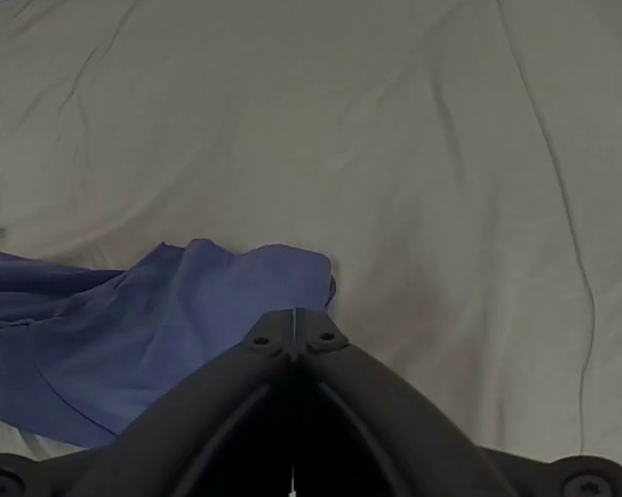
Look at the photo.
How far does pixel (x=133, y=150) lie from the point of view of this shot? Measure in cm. Looks like 44.3cm.
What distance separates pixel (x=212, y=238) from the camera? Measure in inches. Approximately 14.5in.
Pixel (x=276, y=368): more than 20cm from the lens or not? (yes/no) no
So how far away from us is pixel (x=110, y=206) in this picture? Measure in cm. About 40.0cm from the camera.
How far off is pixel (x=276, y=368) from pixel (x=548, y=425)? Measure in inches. 9.8in or so.
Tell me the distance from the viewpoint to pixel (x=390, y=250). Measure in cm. Its depth is about 34.2cm.
